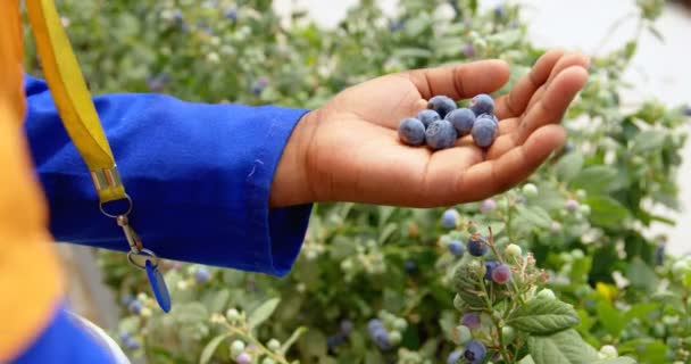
wondering how long the blue plastic tag is
a: 32mm
b: 47mm
a
In this picture, how far from the camera is the pile of blueberry?
a: 1301mm
b: 654mm
b
Please tell me how long the pile of blueberry is.
a: 53mm
b: 32mm
a
What's the range from the camera to the cuff of sleeve at 275,221?
a: 714mm
b: 1571mm
c: 3456mm
d: 7601mm
a
In this picture, how far from the camera is the blue plastic tag?
a: 704mm
b: 1192mm
a
